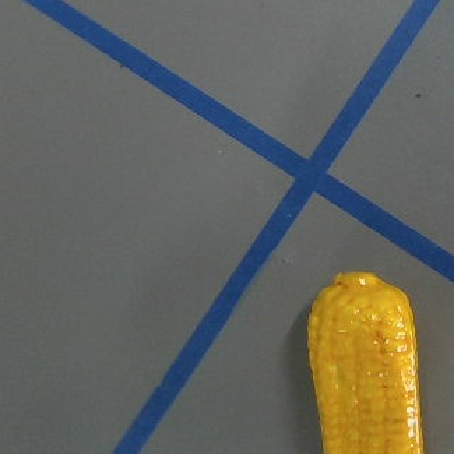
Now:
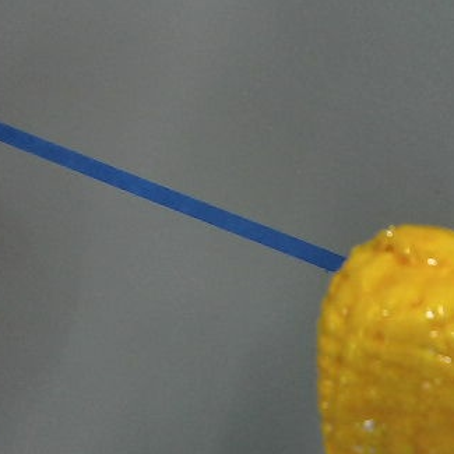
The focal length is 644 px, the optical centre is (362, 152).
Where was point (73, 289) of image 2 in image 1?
out of view
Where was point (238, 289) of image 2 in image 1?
[18, 68]
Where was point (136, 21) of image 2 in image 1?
out of view
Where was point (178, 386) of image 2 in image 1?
out of view
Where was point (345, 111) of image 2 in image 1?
out of view
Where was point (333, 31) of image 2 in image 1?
out of view
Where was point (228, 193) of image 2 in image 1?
out of view
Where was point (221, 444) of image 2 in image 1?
out of view
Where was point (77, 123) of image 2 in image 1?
out of view
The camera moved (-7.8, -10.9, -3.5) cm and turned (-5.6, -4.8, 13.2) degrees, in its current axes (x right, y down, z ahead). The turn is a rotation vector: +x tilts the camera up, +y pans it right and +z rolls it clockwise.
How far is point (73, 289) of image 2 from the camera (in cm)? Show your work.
In image 1: out of view, so can't triangulate
Depth by eye ≈ 36.0 cm
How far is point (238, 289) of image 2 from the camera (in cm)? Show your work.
In image 1: (18, 68)
Lens distortion: small
Corrected for the turn = (18, 68) rotated by (5.6, 4.8, -13.2) degrees = (64, 81)
Shift in y = 81 - 289 = -208 px
Pixels from centre = 81 - 152 = -71 px
Depth = (focal length × move down - pixels from centre × move ahead) / shift = (644 × (-10.9) - (-71) × (-3.5)) / (-208) = (-7019.6 - 248.5) / (-208) = -7268.1 / (-208) = 34.9 cm
